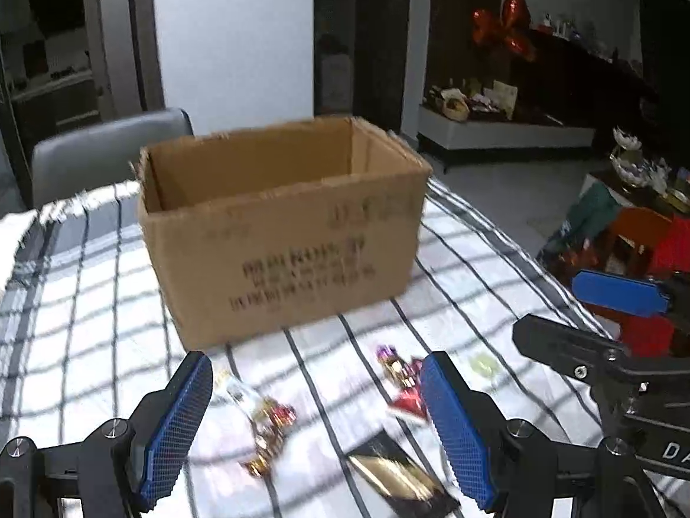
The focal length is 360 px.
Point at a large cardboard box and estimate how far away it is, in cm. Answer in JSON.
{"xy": [289, 224], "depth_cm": 26.6}
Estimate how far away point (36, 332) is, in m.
0.327
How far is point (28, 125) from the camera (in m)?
2.393
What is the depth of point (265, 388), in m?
0.295
